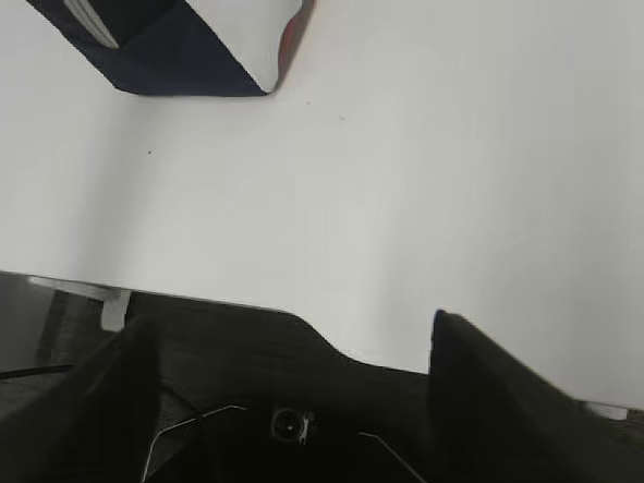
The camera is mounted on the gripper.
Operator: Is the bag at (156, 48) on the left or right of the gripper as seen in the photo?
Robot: Left, as far as I can tell.
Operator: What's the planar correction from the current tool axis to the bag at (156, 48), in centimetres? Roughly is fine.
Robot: Go 9 cm left and 4 cm up.
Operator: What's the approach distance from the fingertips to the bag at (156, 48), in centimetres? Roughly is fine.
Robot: Around 30 cm forward.
